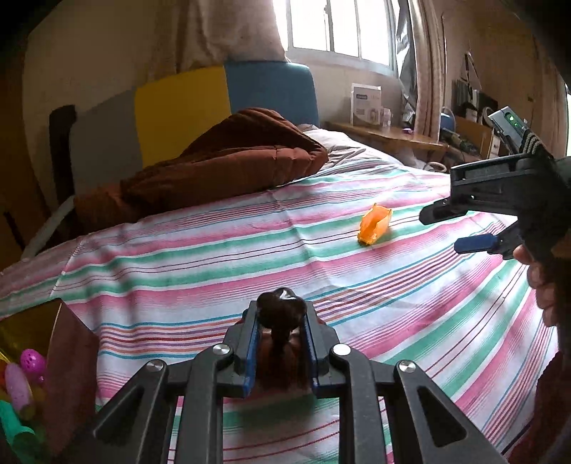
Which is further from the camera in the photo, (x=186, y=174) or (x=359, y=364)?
(x=186, y=174)

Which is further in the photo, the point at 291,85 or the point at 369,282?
the point at 291,85

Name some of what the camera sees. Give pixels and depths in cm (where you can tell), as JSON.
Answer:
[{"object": "brown blanket", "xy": [221, 160], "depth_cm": 31.3}, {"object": "box", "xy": [68, 364]}, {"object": "wooden desk", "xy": [393, 137], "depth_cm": 74.6}, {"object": "striped bed sheet", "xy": [200, 250], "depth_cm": 23.9}]

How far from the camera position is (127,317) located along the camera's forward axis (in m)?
0.16

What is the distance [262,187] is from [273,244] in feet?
0.46

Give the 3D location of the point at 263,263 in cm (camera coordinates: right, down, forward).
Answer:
(-1.7, 1.4, 22.1)

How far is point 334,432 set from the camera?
0.10m

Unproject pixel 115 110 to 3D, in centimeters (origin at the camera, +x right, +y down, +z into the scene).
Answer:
(-65.7, -55.6, 55.2)

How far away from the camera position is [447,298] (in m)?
0.17

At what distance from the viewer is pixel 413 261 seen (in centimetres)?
21.4

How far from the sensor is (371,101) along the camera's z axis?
2.828ft

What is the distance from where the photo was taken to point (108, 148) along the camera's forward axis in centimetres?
60.4

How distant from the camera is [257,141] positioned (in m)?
0.42

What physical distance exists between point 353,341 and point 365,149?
1.815ft

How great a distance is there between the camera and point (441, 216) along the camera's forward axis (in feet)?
0.50

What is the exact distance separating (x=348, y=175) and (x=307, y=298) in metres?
0.32

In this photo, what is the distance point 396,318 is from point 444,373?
0.07 metres

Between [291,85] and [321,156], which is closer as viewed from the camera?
[321,156]
